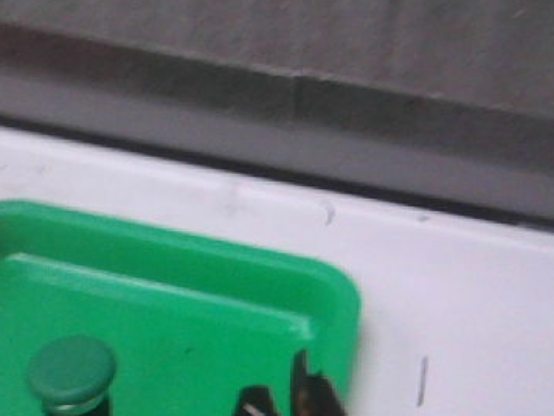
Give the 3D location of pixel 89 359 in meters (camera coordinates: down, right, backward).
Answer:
(0.066, -0.082, -0.333)

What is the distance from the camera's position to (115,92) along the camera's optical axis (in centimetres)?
57.4

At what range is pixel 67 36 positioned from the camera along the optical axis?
552 mm

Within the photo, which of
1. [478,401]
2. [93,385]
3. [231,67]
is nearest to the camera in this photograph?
[93,385]

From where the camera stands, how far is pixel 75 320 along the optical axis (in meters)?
0.454

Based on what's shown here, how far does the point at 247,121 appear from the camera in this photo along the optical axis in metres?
0.567

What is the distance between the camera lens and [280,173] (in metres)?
0.595

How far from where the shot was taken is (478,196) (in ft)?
1.867

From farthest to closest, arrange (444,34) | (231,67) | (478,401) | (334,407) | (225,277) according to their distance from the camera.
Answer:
(444,34) > (231,67) > (225,277) > (478,401) > (334,407)

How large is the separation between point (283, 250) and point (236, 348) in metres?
0.098

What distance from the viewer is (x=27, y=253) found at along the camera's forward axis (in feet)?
1.616

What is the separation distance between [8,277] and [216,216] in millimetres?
147

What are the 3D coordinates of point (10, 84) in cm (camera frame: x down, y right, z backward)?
(-9.6, -20.8, -60.1)

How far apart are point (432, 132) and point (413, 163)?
38 mm

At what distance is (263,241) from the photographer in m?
0.530

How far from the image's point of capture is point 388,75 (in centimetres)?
53.4

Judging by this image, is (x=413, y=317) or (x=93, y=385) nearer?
(x=93, y=385)

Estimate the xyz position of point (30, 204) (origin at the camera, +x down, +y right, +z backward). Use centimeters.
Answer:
(-0.2, -15.9, -49.4)

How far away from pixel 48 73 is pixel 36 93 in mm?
31

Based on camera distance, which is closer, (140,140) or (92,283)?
(92,283)

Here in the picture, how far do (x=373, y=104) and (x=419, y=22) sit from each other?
11.8 centimetres

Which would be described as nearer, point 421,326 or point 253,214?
point 421,326

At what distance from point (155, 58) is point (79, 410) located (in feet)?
0.959
